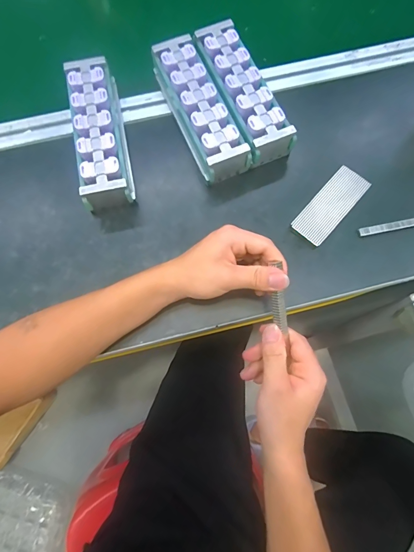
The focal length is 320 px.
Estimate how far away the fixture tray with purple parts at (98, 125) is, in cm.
40.2
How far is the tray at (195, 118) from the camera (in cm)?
41.1
